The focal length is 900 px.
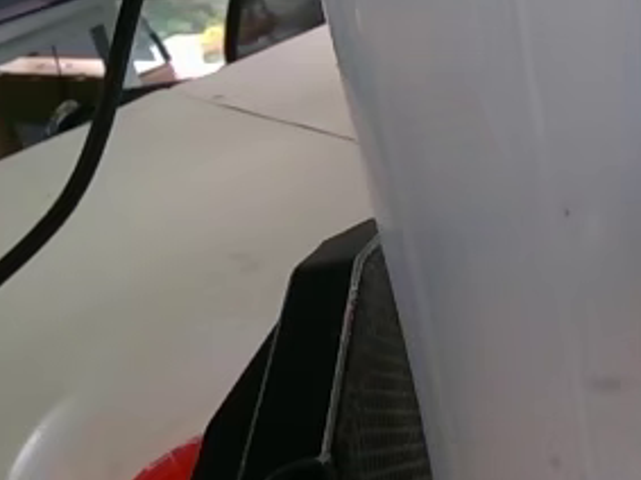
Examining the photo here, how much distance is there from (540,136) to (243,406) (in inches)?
1.26

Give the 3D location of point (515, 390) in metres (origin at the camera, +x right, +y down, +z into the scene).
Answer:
(0.018, 0.014, 0.082)

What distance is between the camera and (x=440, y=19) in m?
0.07

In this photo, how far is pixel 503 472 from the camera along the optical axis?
0.284 ft

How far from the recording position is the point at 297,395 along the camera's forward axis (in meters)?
0.07

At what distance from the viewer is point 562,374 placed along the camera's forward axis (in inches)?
3.15

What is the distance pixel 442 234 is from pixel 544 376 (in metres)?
0.02

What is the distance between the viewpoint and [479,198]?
0.07 metres

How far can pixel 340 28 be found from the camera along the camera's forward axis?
78 millimetres

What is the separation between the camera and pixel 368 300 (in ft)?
0.27

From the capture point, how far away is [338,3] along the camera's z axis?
77 mm

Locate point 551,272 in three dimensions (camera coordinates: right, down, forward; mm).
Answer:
(20, 3, 76)

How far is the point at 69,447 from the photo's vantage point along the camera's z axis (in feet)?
0.80

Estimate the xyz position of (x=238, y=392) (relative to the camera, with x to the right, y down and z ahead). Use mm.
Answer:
(-6, 12, 73)
